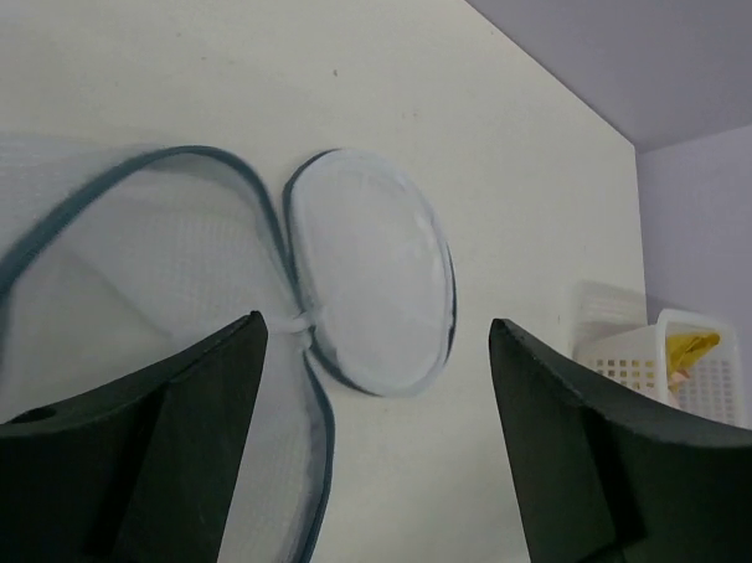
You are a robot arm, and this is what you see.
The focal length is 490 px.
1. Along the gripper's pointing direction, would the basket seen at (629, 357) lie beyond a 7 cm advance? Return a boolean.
true
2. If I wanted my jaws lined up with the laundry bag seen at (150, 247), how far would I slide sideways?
That's 11.6 cm left.
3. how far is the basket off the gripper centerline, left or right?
23.4 cm right, more or less.
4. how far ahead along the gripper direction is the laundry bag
Around 7.7 cm to go.
